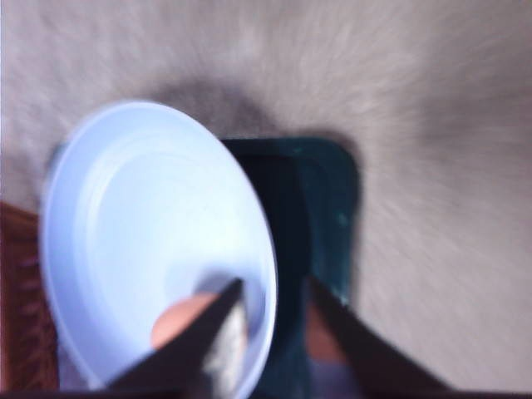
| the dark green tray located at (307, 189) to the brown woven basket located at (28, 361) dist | 11 inches |
